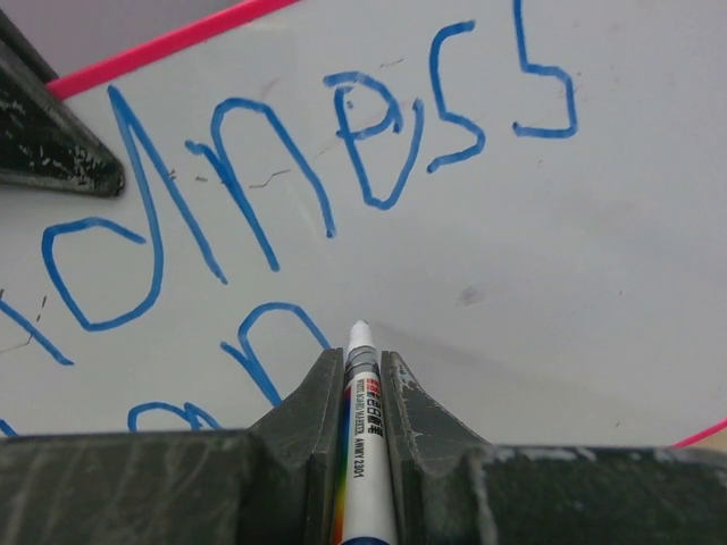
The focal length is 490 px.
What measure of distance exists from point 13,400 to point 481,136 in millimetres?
202

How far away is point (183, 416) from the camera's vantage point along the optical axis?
0.202 metres

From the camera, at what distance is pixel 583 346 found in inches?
9.11

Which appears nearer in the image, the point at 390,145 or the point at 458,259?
the point at 390,145

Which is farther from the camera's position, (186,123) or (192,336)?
(192,336)

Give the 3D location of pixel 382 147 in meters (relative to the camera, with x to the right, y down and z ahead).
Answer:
(0.007, -0.045, 0.178)

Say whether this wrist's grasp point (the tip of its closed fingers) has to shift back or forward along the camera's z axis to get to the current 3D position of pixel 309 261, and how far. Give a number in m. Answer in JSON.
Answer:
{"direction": "forward", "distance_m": 0.040}

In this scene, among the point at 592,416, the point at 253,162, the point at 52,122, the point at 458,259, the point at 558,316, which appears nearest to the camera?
the point at 52,122

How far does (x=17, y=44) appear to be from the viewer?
5.78 inches

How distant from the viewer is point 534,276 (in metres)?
0.211

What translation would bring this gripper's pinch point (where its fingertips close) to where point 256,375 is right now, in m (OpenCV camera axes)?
(-0.044, 0.014, 0.054)

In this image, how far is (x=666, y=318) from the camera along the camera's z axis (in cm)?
23.6

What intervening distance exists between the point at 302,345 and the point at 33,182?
0.353 feet

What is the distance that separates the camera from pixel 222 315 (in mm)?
189

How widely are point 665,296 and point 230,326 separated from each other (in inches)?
7.85

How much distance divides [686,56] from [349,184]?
14.1cm

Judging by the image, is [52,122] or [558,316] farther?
[558,316]

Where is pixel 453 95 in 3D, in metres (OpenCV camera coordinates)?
(0.032, -0.063, 0.176)

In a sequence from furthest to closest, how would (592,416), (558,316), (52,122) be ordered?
(592,416) → (558,316) → (52,122)

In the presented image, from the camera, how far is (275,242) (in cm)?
18.3

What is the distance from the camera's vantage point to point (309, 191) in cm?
17.8

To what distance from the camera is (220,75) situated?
159 mm

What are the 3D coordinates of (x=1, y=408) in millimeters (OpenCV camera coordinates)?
(-137, 51, 186)

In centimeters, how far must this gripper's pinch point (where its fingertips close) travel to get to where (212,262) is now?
7.2

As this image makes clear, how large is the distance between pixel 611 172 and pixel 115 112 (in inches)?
7.32

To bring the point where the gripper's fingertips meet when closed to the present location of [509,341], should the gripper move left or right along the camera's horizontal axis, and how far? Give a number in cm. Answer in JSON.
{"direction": "right", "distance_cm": 6.5}

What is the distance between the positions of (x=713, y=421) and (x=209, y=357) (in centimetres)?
27.8
